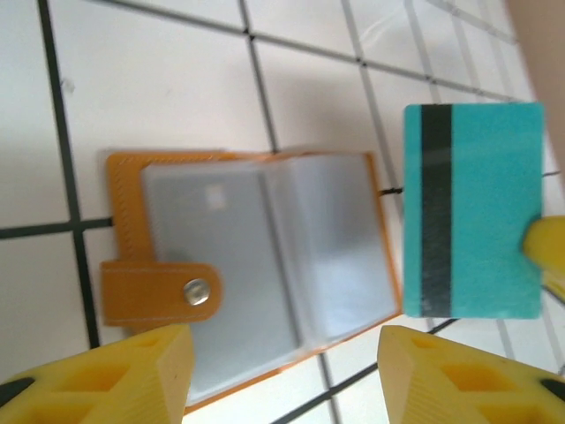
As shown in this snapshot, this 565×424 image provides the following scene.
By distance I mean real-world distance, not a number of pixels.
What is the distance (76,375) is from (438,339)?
7.8cm

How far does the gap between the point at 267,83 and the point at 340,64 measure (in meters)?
0.07

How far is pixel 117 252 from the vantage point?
132mm

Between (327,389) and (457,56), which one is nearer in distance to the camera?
(327,389)

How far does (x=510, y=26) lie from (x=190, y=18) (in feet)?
1.77

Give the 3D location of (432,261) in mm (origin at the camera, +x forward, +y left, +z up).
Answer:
(140, -61, -19)

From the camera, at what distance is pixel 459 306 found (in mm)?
139

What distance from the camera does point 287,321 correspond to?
0.524ft

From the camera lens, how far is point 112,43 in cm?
15.1

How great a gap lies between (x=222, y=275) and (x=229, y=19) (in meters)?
0.14

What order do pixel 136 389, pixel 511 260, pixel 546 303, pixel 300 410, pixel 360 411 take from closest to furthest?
1. pixel 136 389
2. pixel 511 260
3. pixel 300 410
4. pixel 360 411
5. pixel 546 303

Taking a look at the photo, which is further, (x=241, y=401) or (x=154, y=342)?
(x=241, y=401)

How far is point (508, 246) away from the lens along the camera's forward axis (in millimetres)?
136

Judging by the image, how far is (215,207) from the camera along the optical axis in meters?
0.15

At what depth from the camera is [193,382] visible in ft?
0.43

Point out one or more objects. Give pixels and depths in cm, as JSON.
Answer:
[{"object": "holder", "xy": [247, 265], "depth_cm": 15.4}]

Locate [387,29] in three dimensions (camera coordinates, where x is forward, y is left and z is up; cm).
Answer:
(29.4, -9.0, 15.6)

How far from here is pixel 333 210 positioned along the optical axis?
18.8cm
